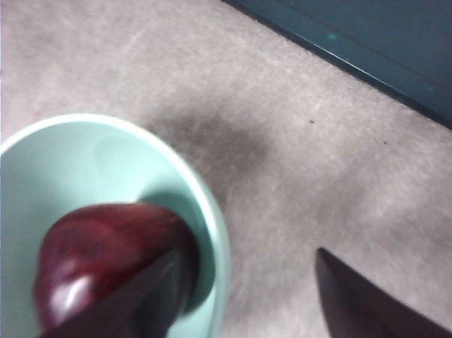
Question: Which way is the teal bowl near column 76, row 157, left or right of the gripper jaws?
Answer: left

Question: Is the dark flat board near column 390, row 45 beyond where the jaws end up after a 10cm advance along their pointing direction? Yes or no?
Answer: no

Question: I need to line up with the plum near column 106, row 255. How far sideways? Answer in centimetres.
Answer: left: 4.9cm

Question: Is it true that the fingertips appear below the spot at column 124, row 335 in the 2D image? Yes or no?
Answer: no

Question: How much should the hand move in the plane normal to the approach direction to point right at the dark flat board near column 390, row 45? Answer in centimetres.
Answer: right: 6.4cm and up: 7.3cm

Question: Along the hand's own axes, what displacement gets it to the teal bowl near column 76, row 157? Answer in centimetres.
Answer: left: 7.8cm, up: 2.6cm and forward: 4.3cm

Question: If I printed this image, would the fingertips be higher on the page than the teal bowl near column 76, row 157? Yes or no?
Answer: no

